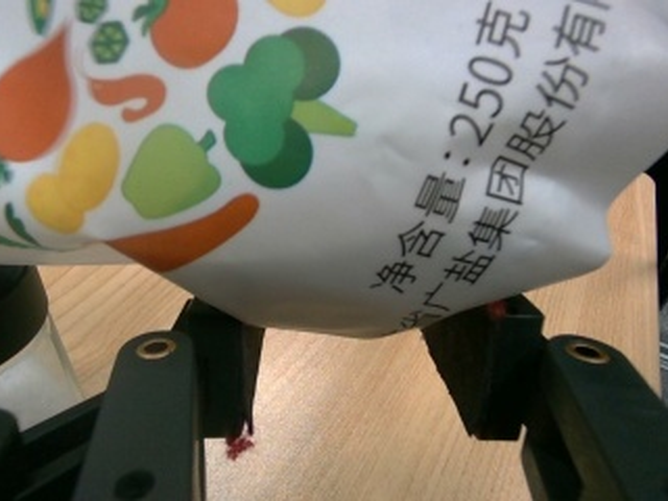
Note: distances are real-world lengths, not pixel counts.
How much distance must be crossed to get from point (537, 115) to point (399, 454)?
12.6 centimetres

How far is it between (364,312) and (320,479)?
9.9 centimetres

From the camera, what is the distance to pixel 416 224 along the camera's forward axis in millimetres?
57

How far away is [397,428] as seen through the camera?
157 mm

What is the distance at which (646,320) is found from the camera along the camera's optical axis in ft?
0.697

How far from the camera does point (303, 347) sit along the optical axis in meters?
0.184

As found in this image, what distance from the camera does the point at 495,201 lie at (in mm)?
57

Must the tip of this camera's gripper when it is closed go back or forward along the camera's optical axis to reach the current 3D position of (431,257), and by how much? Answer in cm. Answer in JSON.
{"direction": "back", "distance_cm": 5.4}

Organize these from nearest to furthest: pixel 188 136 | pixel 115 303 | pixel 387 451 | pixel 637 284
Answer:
1. pixel 188 136
2. pixel 387 451
3. pixel 115 303
4. pixel 637 284

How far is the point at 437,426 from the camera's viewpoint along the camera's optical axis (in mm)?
159

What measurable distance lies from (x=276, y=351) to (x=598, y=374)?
131mm

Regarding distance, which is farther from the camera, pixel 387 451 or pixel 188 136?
pixel 387 451

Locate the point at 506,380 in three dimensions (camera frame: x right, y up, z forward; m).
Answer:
(0.028, -0.021, 0.075)

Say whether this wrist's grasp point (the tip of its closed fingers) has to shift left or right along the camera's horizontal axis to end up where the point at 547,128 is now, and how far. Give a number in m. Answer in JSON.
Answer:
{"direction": "right", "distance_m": 0.024}

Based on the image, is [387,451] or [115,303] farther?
[115,303]

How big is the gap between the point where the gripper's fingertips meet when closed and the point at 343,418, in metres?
0.068

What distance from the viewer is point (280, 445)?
0.488 feet

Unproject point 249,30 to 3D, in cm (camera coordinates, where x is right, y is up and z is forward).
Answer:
(-0.9, 2.4, 4.9)

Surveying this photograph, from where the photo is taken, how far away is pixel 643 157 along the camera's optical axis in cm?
5.7

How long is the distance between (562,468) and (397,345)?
120 millimetres

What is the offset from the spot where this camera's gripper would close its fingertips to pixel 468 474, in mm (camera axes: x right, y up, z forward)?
(41, -64, 33)

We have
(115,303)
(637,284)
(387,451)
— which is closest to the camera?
(387,451)

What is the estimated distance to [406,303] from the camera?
6.4 centimetres

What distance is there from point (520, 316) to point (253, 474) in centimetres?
10.6

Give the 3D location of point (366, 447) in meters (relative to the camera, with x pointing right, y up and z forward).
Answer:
(0.010, -0.065, 0.151)

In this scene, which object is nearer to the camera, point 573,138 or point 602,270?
point 573,138

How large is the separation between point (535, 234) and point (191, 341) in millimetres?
50
